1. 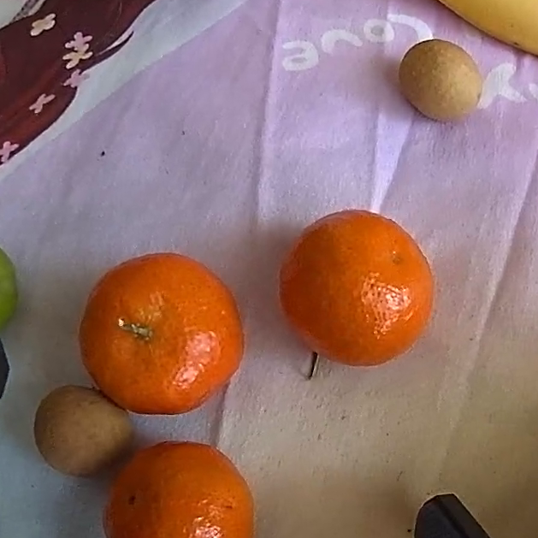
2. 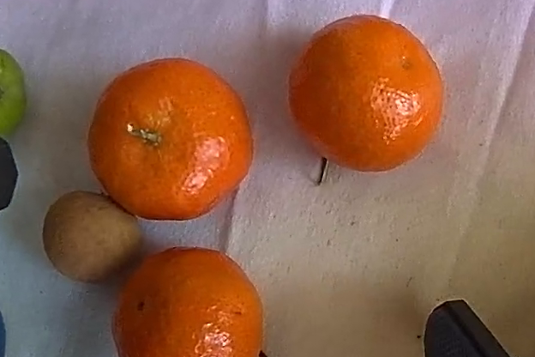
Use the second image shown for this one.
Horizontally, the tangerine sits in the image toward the left.
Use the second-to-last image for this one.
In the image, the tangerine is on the left.
